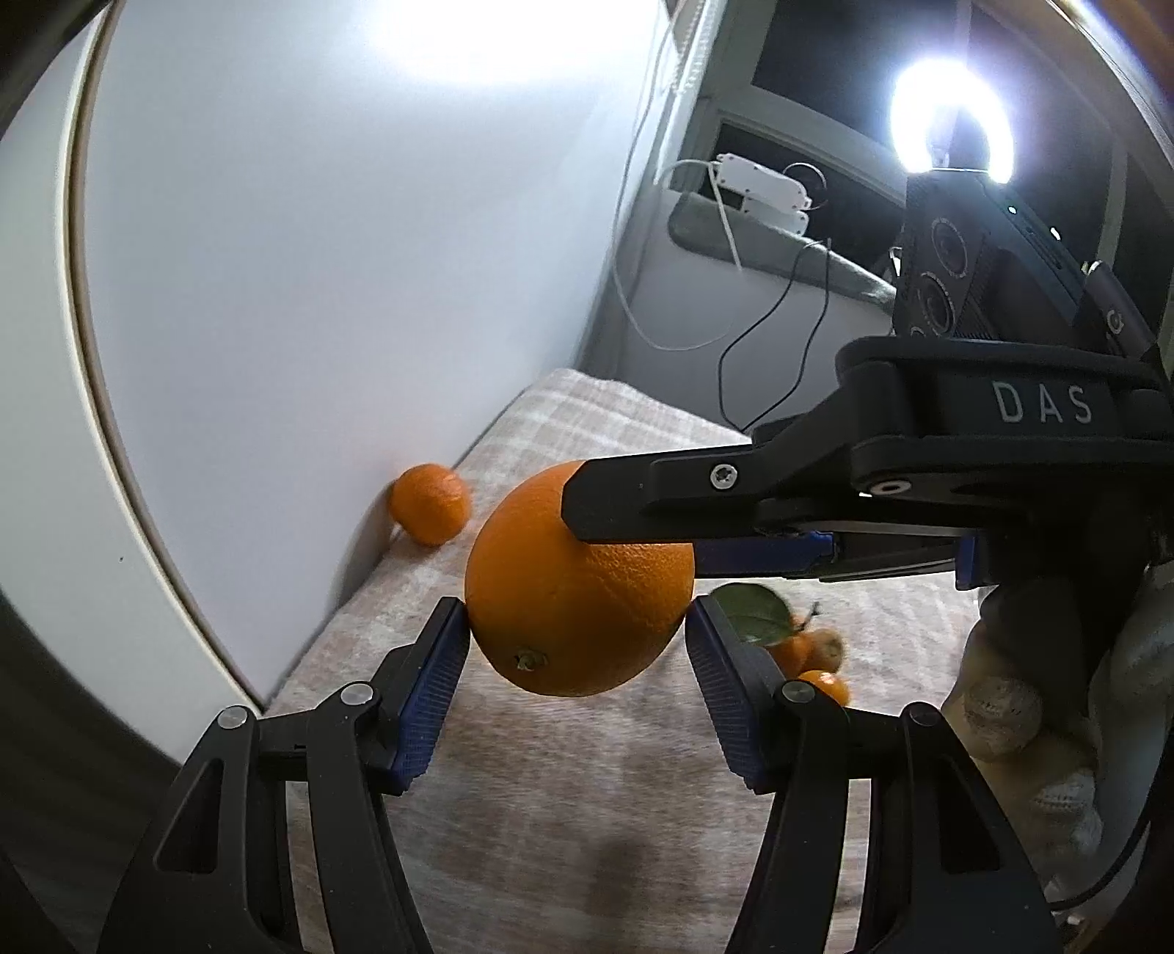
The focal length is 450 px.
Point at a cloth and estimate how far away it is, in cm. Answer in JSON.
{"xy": [596, 823], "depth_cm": 12.2}
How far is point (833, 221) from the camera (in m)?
1.039
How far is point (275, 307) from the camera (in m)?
0.093
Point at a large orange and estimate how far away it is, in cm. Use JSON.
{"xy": [569, 617], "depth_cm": 9.9}
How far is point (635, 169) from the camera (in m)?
0.445
